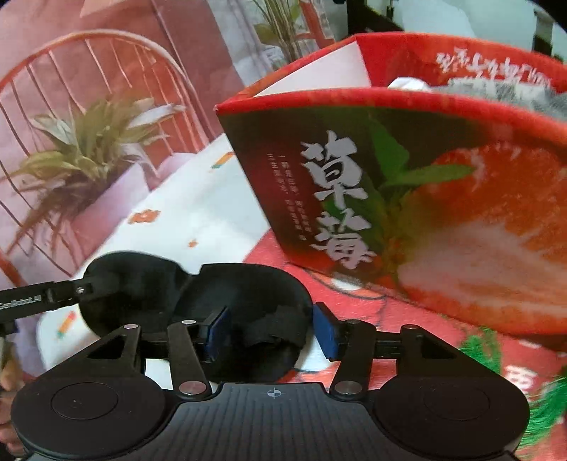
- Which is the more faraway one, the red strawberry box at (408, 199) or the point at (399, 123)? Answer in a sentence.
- Out of the red strawberry box at (408, 199) and the point at (399, 123), the one further from the camera is the red strawberry box at (408, 199).
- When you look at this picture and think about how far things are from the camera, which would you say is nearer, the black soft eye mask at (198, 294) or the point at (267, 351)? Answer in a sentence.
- Between the black soft eye mask at (198, 294) and the point at (267, 351), the one that comes first in depth is the point at (267, 351).
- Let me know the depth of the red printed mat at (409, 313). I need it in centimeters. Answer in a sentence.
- The depth of the red printed mat at (409, 313) is 14.6 centimeters.
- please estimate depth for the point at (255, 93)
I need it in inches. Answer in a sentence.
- In camera coordinates, the point at (255, 93) has a depth of 5.2 inches.
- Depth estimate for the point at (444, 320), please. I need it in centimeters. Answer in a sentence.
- From the viewpoint of this photo, the point at (444, 320) is 13.3 centimeters away.
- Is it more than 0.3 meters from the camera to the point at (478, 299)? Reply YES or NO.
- NO
